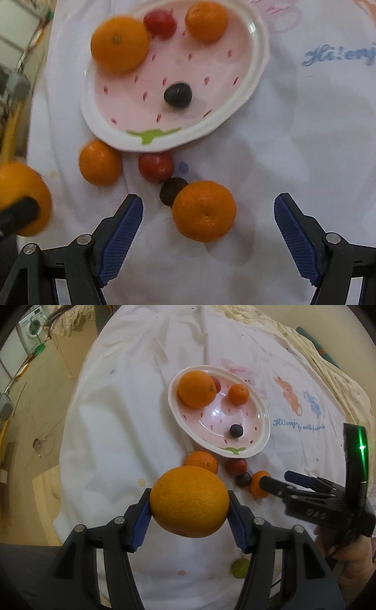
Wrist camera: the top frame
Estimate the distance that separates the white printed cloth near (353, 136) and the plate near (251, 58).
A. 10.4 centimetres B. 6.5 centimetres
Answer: A. 10.4 centimetres
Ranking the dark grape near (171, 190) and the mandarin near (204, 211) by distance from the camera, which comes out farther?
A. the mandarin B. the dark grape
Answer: B. the dark grape
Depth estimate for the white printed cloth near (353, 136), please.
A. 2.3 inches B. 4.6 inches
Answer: B. 4.6 inches
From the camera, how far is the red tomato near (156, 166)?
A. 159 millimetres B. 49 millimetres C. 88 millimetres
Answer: A. 159 millimetres
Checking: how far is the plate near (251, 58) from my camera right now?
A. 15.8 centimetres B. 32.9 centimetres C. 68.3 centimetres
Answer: A. 15.8 centimetres
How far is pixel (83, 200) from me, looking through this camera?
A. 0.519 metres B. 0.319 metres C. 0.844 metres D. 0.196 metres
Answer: D. 0.196 metres
